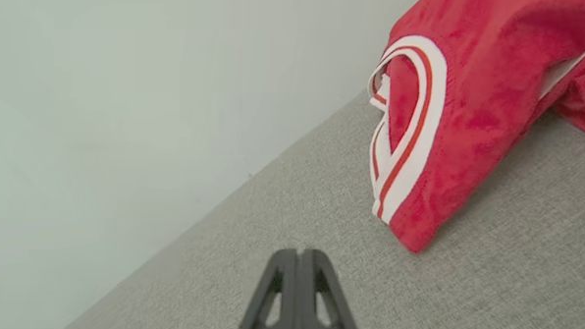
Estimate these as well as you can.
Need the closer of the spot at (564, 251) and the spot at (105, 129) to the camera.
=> the spot at (564, 251)
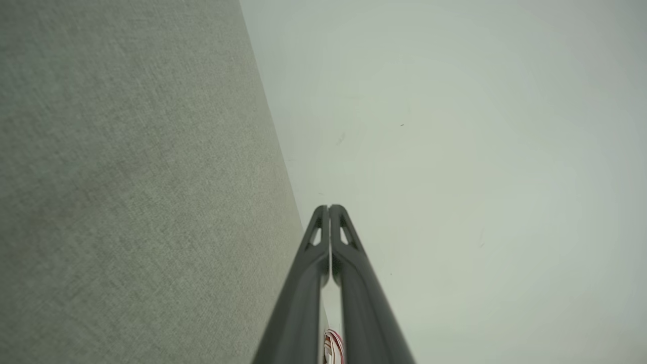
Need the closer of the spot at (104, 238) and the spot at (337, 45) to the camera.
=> the spot at (104, 238)
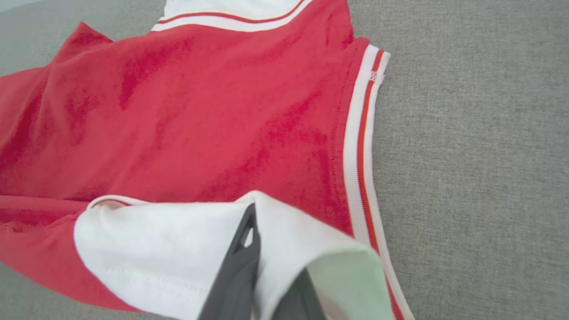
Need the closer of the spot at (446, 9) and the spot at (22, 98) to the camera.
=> the spot at (446, 9)
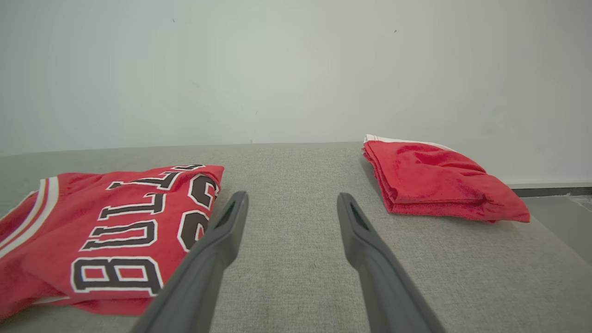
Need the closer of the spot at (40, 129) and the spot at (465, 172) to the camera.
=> the spot at (465, 172)
